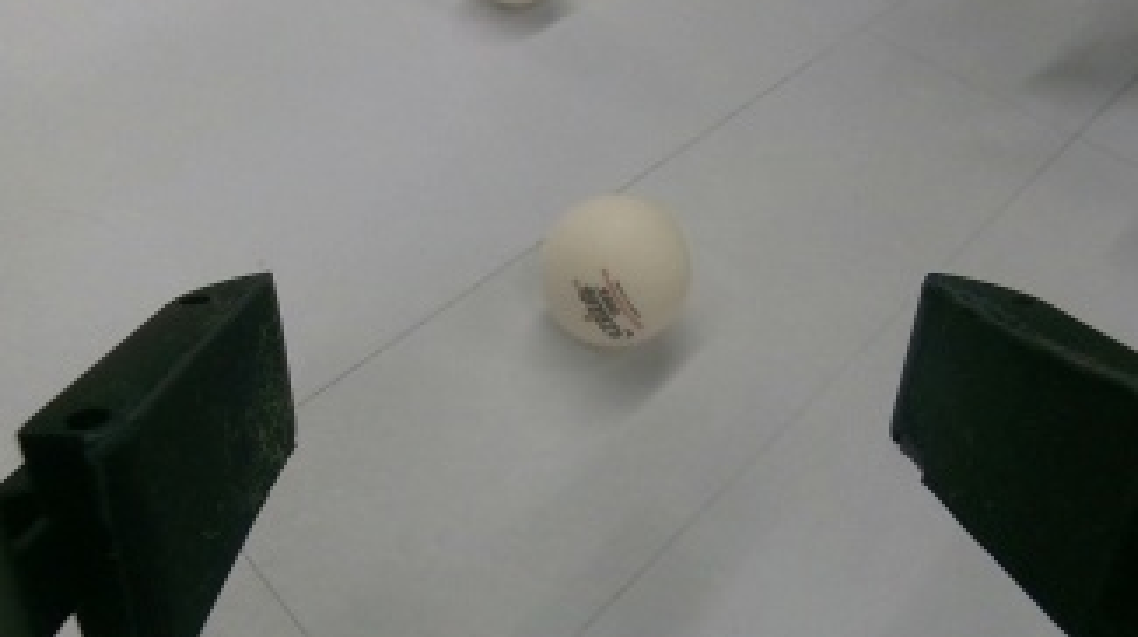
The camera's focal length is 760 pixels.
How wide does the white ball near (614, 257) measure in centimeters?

Approximately 3.6 centimetres.

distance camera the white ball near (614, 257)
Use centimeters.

Approximately 18.5 centimetres.

